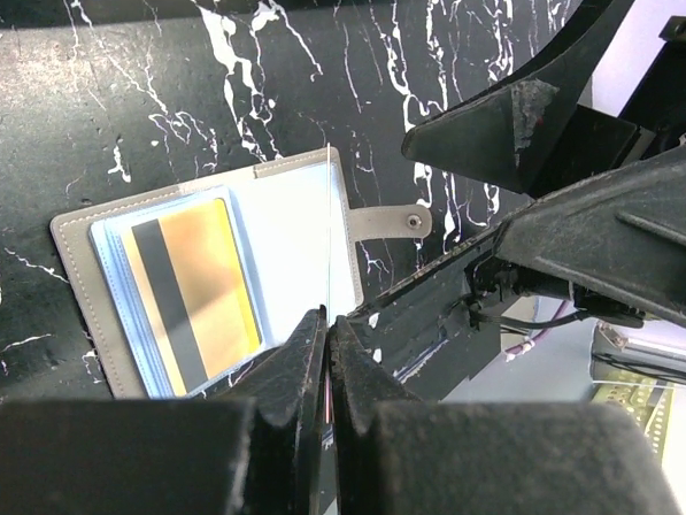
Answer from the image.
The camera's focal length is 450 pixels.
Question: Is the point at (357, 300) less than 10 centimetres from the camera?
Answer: Nope

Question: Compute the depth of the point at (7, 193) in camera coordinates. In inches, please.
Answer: Roughly 6.7 inches

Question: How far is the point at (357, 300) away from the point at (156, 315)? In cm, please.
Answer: Roughly 13.9 centimetres

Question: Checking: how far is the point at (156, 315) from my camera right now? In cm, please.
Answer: Roughly 20.2 centimetres

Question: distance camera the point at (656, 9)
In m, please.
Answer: Roughly 0.544 metres

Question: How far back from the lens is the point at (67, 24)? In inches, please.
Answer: Roughly 7.1 inches

